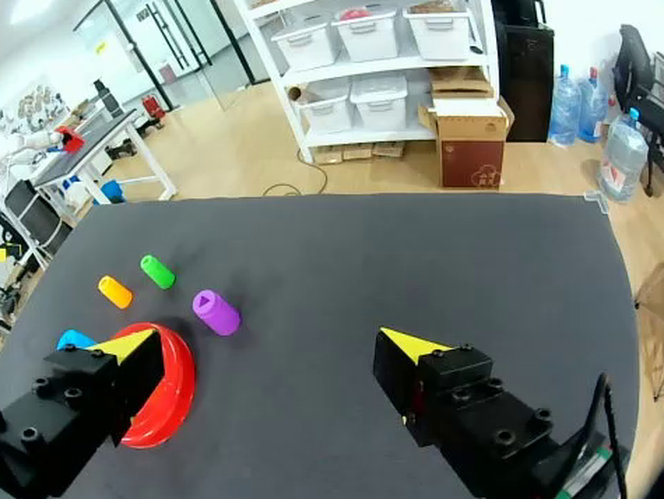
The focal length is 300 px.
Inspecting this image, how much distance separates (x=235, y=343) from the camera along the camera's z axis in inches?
12.34

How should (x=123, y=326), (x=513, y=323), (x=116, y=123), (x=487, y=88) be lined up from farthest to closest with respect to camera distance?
(x=116, y=123) > (x=487, y=88) > (x=123, y=326) > (x=513, y=323)

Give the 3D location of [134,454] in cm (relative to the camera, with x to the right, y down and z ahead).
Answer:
(-21.7, 25.6, 23.0)

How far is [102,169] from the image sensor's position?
2.980 m

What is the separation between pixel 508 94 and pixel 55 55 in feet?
20.256

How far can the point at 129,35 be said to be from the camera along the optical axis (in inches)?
118.59

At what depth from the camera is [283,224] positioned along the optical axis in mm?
414

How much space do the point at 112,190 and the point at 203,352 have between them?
2.760m

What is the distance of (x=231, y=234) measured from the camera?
0.429 meters

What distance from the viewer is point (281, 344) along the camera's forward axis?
0.989 feet

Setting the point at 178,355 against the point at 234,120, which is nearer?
the point at 178,355

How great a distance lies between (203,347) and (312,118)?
5.318 feet

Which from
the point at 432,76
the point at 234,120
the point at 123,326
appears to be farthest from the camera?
the point at 234,120

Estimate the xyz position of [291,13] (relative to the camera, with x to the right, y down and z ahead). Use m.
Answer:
(-0.186, -1.518, 1.448)

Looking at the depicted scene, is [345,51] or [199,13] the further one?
[199,13]

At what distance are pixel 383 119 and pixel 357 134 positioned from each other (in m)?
0.189

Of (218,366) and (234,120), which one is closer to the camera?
(218,366)

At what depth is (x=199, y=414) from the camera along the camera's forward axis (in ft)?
0.862

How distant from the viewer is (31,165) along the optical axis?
5.833 feet

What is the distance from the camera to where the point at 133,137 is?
1.756 meters

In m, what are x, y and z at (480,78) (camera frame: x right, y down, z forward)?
(0.777, -0.806, 1.153)

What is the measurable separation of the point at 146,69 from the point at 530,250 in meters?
5.495

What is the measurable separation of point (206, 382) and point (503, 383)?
0.306 meters
